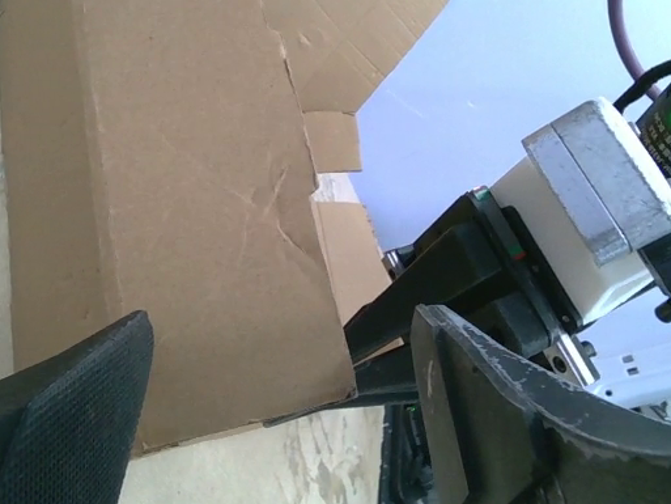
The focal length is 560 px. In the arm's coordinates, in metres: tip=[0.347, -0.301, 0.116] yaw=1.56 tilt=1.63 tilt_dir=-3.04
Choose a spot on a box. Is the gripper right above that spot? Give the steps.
Box: pixel (208, 24)
Spot straight below the gripper: (177, 355)
Gap right in the picture: about -0.046 m, ignoring height (the point only appears right of the landing spot because of the viewpoint)
Gap up in the picture: about 0.108 m
Picture right, in the arm's axes = (cos(yaw), sin(yaw)) = (cos(1.56), sin(1.56)) = (0.011, 1.000)
Picture up, in the arm's axes = (-sin(yaw), cos(yaw)) = (-1.000, 0.011)
Move = gap right * picture right + gap up * picture up = -0.046 * (0.011, 1.000) + 0.108 * (-1.000, 0.011) = (-0.109, -0.045) m
Target = tip + move = (0.347, -0.301) + (-0.109, -0.045) = (0.238, -0.346) m
Length of the move = sqrt((-0.109)^2 + (-0.045)^2) = 0.118 m
Lined up (within 0.02 m)? 0.118 >= 0.02, so no
